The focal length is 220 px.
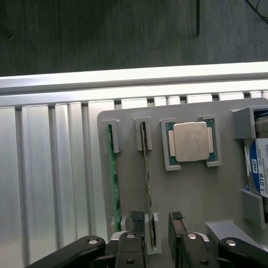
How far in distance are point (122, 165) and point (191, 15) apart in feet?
3.724

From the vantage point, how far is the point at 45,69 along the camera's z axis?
1109 mm

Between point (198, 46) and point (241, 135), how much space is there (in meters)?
1.010

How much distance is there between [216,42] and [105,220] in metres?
1.136

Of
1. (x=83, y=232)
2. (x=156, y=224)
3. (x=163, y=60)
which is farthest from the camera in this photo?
(x=163, y=60)

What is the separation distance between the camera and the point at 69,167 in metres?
0.265

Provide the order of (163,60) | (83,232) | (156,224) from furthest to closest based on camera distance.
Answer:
(163,60) > (83,232) > (156,224)

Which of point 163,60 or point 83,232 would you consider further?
point 163,60

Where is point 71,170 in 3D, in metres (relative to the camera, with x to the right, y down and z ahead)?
(-0.074, 0.043, 0.265)

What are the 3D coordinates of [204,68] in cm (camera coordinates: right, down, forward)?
(8.7, -8.1, 26.7)

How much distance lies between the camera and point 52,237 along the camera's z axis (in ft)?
0.857

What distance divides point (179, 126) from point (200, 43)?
40.63 inches

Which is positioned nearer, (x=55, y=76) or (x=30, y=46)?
(x=55, y=76)

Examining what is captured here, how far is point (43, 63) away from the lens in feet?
3.647

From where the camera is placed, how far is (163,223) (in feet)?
0.821

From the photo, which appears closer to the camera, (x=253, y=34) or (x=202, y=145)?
(x=202, y=145)

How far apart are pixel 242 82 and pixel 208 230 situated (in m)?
0.184

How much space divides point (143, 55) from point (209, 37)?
35.6 cm

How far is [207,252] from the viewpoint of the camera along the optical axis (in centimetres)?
9.0

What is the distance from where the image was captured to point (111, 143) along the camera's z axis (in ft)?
0.782

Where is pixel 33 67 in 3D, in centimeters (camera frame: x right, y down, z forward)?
(-49.7, -32.7, 111.0)

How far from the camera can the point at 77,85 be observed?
0.893 ft

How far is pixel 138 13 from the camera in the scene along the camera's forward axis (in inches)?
44.40
